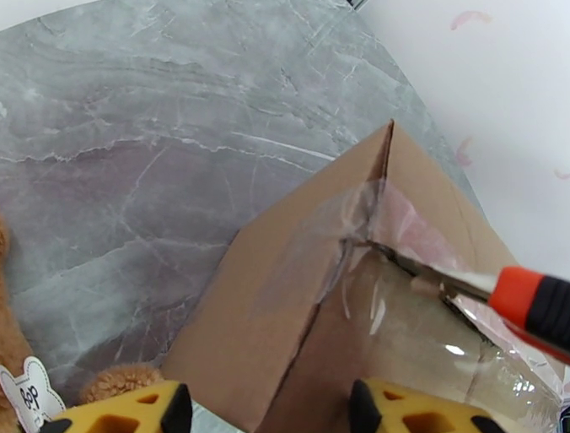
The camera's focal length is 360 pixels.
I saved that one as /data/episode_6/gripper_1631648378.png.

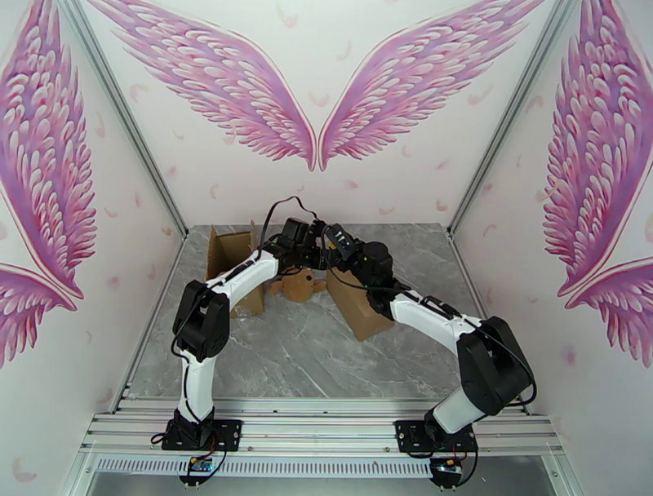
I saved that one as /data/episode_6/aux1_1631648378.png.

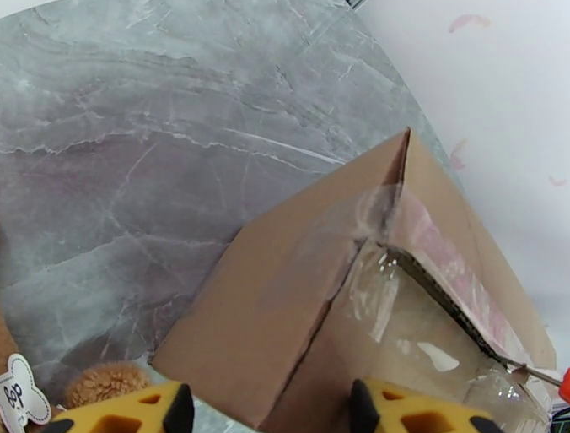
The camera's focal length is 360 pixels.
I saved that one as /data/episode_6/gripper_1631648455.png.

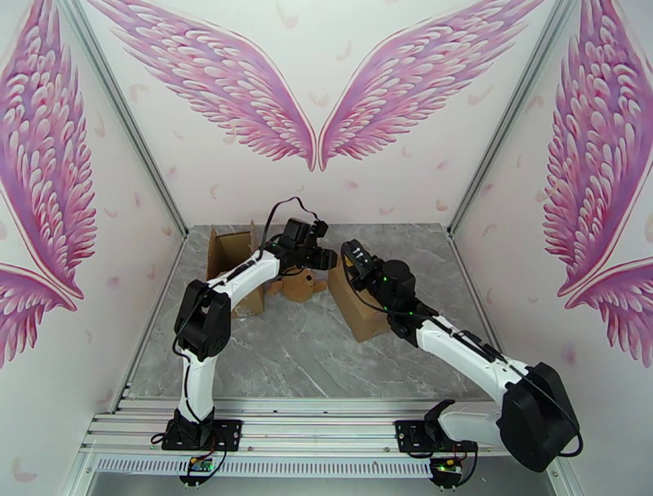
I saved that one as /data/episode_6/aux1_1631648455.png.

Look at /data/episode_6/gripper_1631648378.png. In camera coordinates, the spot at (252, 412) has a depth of nine centimetres.
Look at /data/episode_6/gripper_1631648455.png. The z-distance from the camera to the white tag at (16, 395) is ten centimetres.
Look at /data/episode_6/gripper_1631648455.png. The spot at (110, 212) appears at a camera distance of twenty-two centimetres.
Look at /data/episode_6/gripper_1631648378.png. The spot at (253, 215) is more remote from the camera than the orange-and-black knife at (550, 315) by twenty-four centimetres.
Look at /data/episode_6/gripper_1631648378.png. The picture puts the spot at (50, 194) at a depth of twenty-one centimetres.
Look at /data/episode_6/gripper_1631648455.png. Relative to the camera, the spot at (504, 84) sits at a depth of forty-six centimetres.
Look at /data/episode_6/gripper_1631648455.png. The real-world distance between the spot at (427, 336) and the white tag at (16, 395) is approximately sixteen centimetres.
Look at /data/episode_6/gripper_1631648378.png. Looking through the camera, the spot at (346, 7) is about fifty centimetres away.
